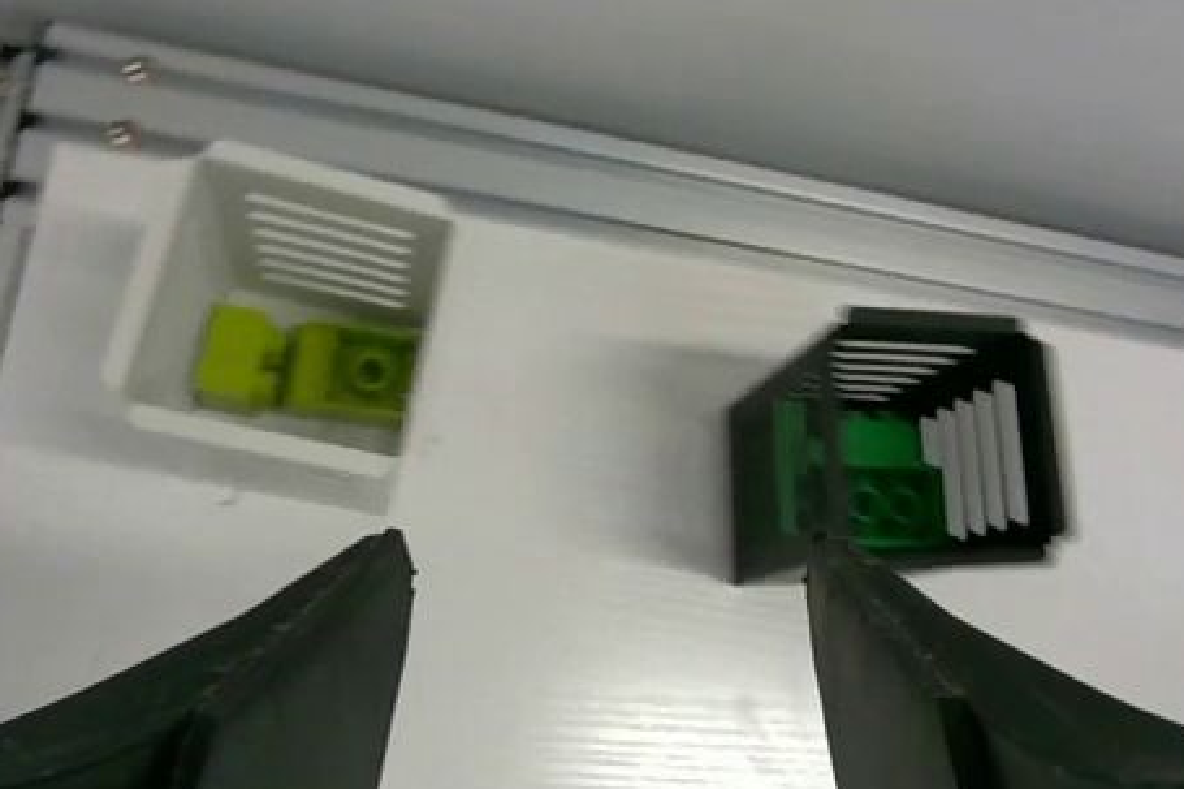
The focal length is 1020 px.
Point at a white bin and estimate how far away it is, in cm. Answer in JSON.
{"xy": [295, 238], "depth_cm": 33.1}
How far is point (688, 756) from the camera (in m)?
0.388
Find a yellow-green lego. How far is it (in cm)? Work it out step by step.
Position in the image: (347, 368)
Edge pixels: (345, 417), (354, 324)
Size in pixels = √((354 - 345)² + (417 - 324)²) = 93 px
True size ≈ 3.5 cm
Depth = focal length · true size / size in pixels = 1020 · 3.5 / 93 = 38.4 cm
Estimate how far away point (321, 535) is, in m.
0.372
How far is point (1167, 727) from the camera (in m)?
0.079
